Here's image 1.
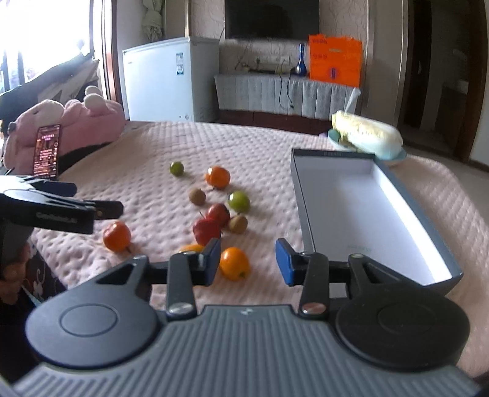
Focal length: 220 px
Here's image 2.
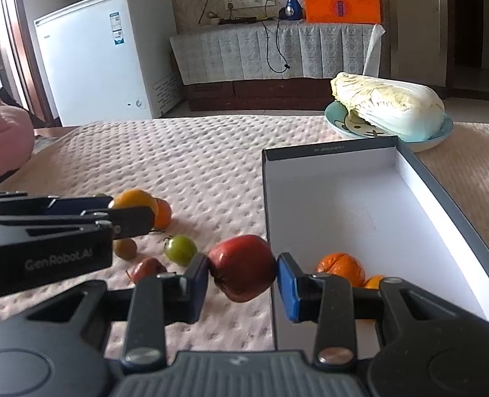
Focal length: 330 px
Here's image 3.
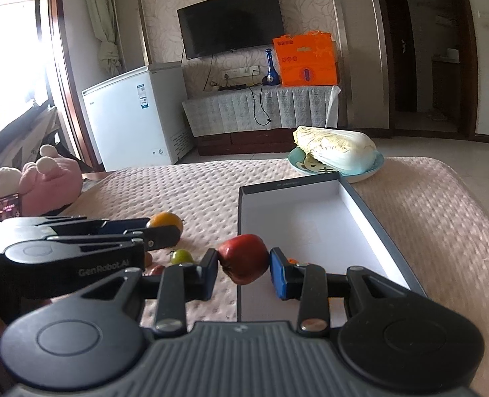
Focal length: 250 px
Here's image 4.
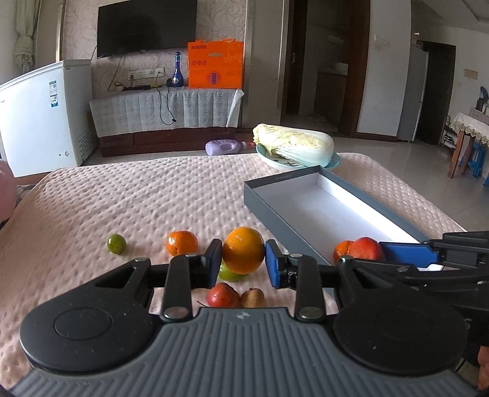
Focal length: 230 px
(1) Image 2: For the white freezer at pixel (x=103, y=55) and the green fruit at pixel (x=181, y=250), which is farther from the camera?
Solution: Farther: the white freezer
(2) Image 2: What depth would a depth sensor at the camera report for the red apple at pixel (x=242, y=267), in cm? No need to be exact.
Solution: About 14 cm from the camera.
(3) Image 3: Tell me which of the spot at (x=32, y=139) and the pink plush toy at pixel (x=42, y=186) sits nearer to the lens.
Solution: The pink plush toy at pixel (x=42, y=186) is nearer the lens.
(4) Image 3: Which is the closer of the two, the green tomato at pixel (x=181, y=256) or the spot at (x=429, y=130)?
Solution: That would be the green tomato at pixel (x=181, y=256).
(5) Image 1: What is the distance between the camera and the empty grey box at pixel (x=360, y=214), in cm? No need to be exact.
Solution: Close to 31 cm.
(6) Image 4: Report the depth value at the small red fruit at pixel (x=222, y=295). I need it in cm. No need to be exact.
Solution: About 20 cm.
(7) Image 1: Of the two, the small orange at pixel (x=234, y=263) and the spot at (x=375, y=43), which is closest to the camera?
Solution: Should be the small orange at pixel (x=234, y=263).
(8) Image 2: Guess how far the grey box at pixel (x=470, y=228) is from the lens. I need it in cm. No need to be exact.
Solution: 23 cm from the camera.
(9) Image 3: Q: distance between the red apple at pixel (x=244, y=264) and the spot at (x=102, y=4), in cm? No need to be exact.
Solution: Around 301 cm.
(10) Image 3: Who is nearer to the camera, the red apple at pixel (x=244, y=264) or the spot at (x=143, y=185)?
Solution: Looks like the red apple at pixel (x=244, y=264).
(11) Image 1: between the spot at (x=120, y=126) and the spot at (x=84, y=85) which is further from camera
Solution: The spot at (x=84, y=85), it's more distant.
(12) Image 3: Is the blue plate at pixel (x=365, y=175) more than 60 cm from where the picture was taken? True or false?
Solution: False.
